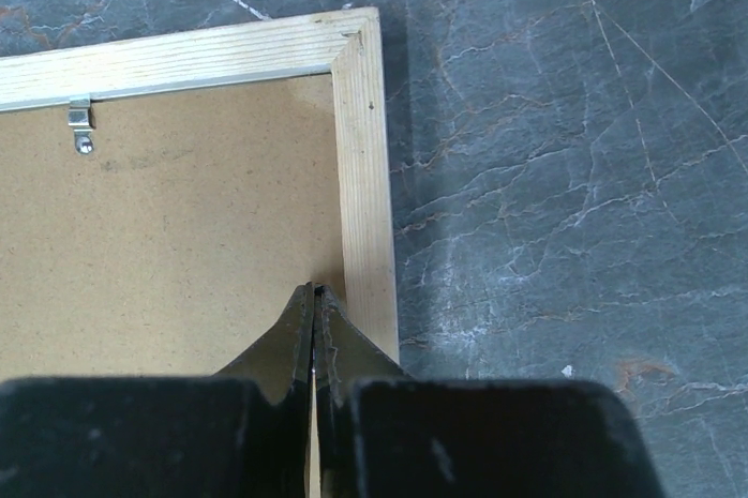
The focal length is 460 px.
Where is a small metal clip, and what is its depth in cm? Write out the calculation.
Pixel: (79, 104)
Endpoints: (78, 98), (83, 154)
Size in pixels = √((83 − 78)² + (154 − 98)²) = 56 px
True size ≈ 1.9 cm
Depth = focal length × true size / size in pixels = 460 × 1.9 / 56 = 15.6 cm
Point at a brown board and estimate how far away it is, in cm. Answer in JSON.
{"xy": [108, 262], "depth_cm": 16.9}
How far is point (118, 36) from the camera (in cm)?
16.6
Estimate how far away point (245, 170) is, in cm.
15.8
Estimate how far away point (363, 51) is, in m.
0.140
